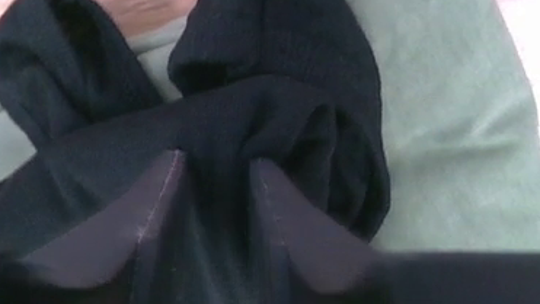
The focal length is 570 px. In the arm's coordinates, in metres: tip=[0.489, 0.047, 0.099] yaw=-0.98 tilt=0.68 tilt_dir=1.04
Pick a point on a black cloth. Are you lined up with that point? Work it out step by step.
Black cloth: at (252, 83)
Spot straight below the gripper: (214, 165)
Gap right in the image ~ 0.009 m
Gap up in the image ~ 0.022 m
Image right, in the arm's axes = (cos(yaw), sin(yaw)) = (cos(-0.98), sin(-0.98)) = (0.557, -0.830)
Image up, in the arm's axes = (-sin(yaw), cos(yaw)) = (0.830, 0.557)
Move = gap right * image right + gap up * image up = 0.009 * (0.557, -0.830) + 0.022 * (0.830, 0.557) = (0.023, 0.005) m
Goal = tip + move = (0.489, 0.047) + (0.023, 0.005) = (0.512, 0.052) m
Distance to move = sqrt(0.023**2 + 0.005**2) = 0.024 m
Lined up (within 0.02 m)? 0.024 >= 0.02, so no
